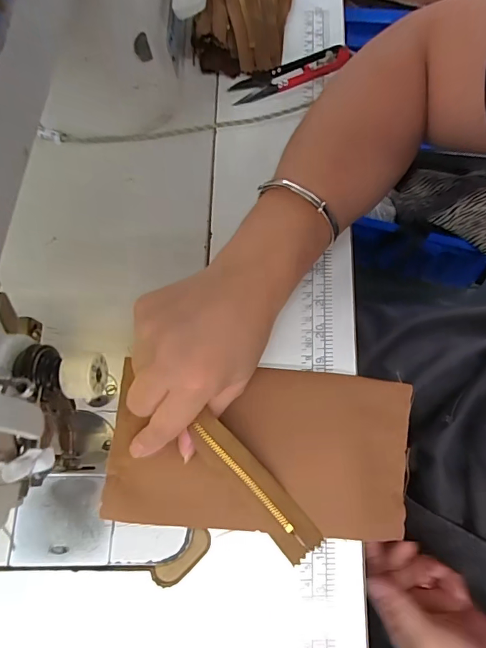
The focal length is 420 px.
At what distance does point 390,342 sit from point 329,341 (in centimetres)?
17.7

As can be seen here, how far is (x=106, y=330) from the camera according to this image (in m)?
0.331

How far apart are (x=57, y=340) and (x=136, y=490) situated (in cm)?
12.5

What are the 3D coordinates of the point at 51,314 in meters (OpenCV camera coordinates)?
(-0.136, -0.004, 0.334)

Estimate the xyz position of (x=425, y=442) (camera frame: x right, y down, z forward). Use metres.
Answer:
(0.188, 0.123, 0.399)

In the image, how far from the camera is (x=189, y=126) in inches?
14.85

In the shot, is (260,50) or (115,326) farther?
(260,50)

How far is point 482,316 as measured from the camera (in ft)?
1.474

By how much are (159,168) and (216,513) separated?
27.2cm

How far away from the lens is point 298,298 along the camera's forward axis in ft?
1.056

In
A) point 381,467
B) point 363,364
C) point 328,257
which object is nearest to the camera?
point 381,467

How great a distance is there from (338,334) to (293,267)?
65 millimetres

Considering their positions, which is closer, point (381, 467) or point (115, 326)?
point (381, 467)

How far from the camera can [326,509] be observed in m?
0.267

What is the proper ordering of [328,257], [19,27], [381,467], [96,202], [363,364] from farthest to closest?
[363,364] → [96,202] → [328,257] → [381,467] → [19,27]

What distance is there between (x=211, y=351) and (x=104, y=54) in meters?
0.217

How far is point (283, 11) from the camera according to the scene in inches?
15.37

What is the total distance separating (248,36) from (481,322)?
1.186 ft

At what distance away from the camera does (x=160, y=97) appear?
1.178 feet

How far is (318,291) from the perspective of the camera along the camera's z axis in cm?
32.1

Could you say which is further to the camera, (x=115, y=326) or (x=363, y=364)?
(x=363, y=364)

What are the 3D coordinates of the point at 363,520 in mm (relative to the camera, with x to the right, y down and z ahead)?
(82, 133, 262)

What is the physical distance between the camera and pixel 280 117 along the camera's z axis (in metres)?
0.370
